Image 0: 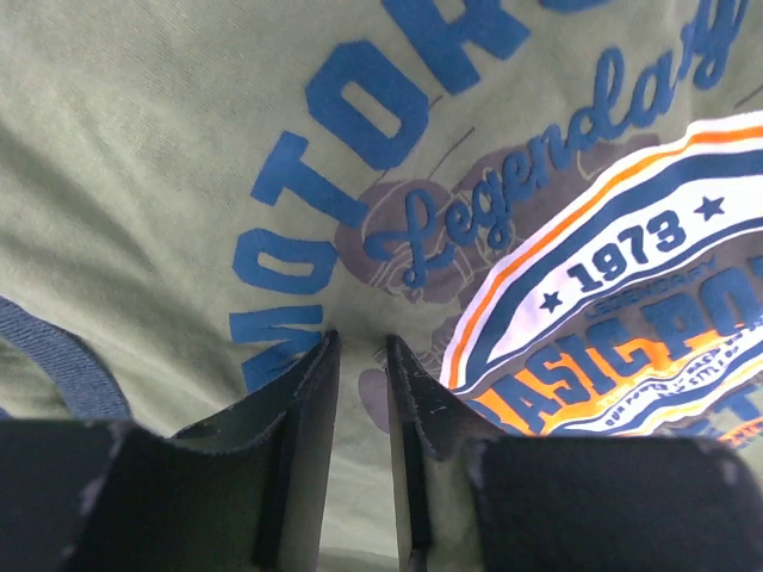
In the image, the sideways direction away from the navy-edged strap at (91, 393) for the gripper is right.
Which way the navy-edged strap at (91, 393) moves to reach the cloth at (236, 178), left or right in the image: right.
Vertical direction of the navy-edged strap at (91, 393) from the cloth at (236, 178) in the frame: down
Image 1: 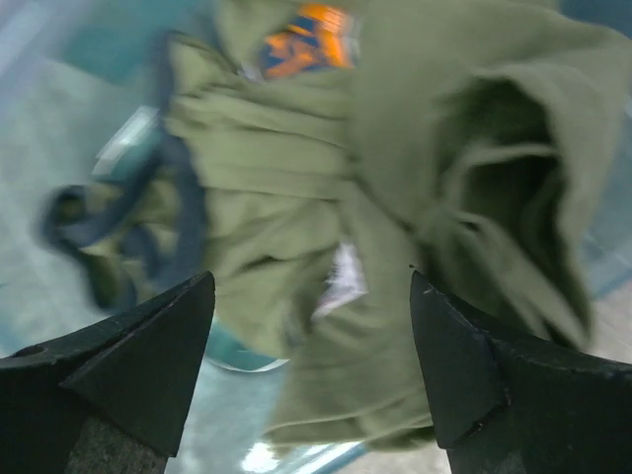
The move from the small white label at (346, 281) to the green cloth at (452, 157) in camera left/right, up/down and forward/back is 3 cm right, 5 cm up and 7 cm back.
